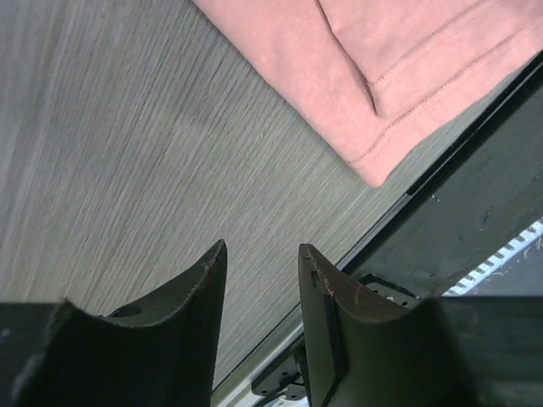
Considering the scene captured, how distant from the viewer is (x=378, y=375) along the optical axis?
0.054 metres

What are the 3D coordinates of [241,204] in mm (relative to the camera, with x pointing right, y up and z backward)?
(-21, 0, -227)

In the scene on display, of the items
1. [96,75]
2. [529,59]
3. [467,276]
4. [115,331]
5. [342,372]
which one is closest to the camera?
[115,331]

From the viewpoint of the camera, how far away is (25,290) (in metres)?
0.244

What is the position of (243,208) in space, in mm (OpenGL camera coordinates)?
(-20, -2, -229)

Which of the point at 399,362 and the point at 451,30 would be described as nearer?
the point at 399,362

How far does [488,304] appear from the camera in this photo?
0.112ft

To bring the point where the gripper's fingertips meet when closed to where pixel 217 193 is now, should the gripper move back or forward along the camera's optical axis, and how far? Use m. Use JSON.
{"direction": "forward", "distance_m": 0.070}

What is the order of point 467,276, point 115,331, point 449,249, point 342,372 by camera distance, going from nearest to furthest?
point 115,331
point 342,372
point 449,249
point 467,276

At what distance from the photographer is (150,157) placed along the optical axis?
197 millimetres

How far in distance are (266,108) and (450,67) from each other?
10.5 cm

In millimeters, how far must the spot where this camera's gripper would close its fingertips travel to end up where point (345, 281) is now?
58

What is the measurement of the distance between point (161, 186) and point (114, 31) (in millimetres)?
88

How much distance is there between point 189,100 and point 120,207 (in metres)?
0.086

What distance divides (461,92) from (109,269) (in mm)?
262

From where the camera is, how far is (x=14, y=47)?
155mm

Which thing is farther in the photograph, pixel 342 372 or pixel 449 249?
pixel 449 249

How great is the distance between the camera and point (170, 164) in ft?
0.661

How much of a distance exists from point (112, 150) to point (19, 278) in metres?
0.131

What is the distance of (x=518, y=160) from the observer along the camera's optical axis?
23.7cm

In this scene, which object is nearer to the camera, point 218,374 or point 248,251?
point 248,251

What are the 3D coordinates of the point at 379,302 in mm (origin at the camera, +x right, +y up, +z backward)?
(26, -24, -81)

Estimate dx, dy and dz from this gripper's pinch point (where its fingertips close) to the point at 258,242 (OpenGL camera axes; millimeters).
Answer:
(-7, -10, -100)

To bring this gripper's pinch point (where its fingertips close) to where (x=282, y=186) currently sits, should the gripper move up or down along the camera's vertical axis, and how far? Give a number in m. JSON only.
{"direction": "up", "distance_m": 0.031}

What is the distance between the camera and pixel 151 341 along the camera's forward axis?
4.8 centimetres

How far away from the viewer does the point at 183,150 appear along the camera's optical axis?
0.198 metres

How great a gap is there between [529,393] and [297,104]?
6.68 inches
